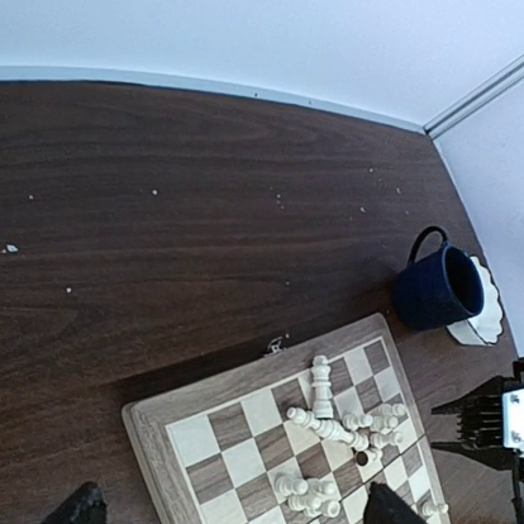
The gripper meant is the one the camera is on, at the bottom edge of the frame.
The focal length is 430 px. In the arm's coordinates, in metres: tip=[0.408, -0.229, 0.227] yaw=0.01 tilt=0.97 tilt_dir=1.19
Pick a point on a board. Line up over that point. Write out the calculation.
Board: at (213, 439)
Spot straight below the gripper: (83, 479)
Error right in the image ~ 0.087 m
Error up in the image ~ 0.035 m
Image right, in the arm's axes = (cos(yaw), sin(yaw)) = (cos(0.01), sin(0.01)) = (1.000, 0.010)
Image up, in the arm's axes = (-sin(yaw), cos(yaw)) = (-0.010, 1.000)
Move = error right * image right + error up * image up = 0.087 * (1.000, 0.010) + 0.035 * (-0.010, 1.000) = (0.087, 0.036) m
Goal = tip + move = (0.408, -0.229) + (0.087, 0.036) = (0.495, -0.193) m
Length of the move = sqrt(0.087**2 + 0.036**2) = 0.094 m
Lined up before moving (within 0.02 m)? 0.094 >= 0.02, so no
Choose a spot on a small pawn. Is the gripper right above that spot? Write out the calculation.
Small pawn: at (286, 484)
Spot straight below the gripper: (83, 479)
Error right in the image ~ 0.152 m
Error up in the image ~ 0.001 m
Image right, in the arm's axes = (cos(yaw), sin(yaw)) = (cos(0.01), sin(0.01)) = (1.000, 0.010)
Image up, in the arm's axes = (-sin(yaw), cos(yaw)) = (-0.010, 1.000)
Move = error right * image right + error up * image up = 0.152 * (1.000, 0.010) + 0.001 * (-0.010, 1.000) = (0.152, 0.003) m
Goal = tip + move = (0.408, -0.229) + (0.152, 0.003) = (0.560, -0.226) m
Length of the move = sqrt(0.152**2 + 0.003**2) = 0.152 m
Lined up (within 0.02 m)? 0.152 >= 0.02, so no
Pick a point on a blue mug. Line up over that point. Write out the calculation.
Blue mug: at (438, 293)
Spot straight below the gripper: (83, 479)
Error right in the image ~ 0.335 m
Error up in the image ~ 0.190 m
Image right, in the arm's axes = (cos(yaw), sin(yaw)) = (cos(0.01), sin(0.01)) = (1.000, 0.010)
Image up, in the arm's axes = (-sin(yaw), cos(yaw)) = (-0.010, 1.000)
Move = error right * image right + error up * image up = 0.335 * (1.000, 0.010) + 0.190 * (-0.010, 1.000) = (0.333, 0.193) m
Goal = tip + move = (0.408, -0.229) + (0.333, 0.193) = (0.741, -0.036) m
Length of the move = sqrt(0.333**2 + 0.193**2) = 0.385 m
Lined up before moving (within 0.02 m)? 0.385 >= 0.02, so no
